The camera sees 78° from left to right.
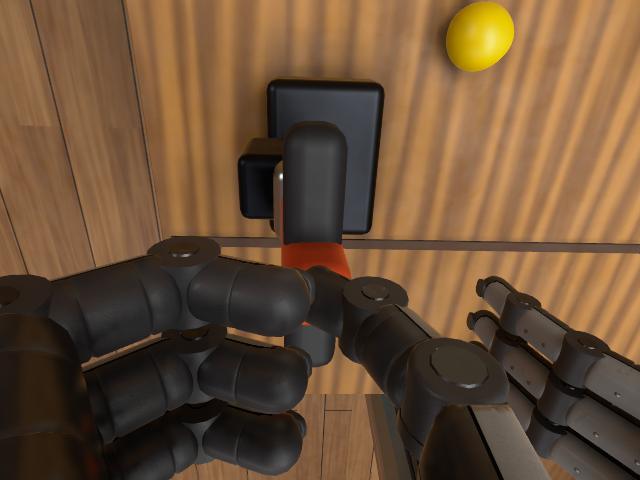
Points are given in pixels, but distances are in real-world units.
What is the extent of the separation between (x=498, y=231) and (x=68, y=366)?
0.446 meters

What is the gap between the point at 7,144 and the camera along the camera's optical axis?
3.965 ft

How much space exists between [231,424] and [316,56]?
0.331 metres

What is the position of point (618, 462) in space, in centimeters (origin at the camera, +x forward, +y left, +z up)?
(17.0, -12.8, -9.5)

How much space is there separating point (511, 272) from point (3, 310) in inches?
19.03

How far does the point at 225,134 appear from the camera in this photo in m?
0.383

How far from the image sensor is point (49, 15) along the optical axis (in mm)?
1064

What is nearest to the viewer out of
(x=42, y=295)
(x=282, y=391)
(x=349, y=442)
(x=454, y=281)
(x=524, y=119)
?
(x=42, y=295)

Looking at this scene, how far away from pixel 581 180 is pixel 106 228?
1.358 meters

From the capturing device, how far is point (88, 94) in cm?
115.3

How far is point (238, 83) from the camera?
1.194 ft

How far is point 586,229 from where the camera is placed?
440 millimetres

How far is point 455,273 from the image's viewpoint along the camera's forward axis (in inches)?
18.12

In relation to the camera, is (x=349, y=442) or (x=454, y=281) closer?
(x=454, y=281)

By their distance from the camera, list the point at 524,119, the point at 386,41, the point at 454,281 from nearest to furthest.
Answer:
the point at 386,41
the point at 524,119
the point at 454,281

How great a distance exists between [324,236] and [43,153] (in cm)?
137.8

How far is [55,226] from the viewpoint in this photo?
1.330m

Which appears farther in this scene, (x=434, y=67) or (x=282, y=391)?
(x=434, y=67)

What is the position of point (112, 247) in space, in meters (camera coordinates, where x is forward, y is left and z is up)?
(1.370, 0.717, -0.026)

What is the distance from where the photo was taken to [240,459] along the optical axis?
101mm

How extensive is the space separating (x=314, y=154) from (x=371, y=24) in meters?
0.246

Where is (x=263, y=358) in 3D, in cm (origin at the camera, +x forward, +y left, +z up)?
(9.3, 1.3, -2.8)

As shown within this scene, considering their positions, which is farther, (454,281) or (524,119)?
(454,281)
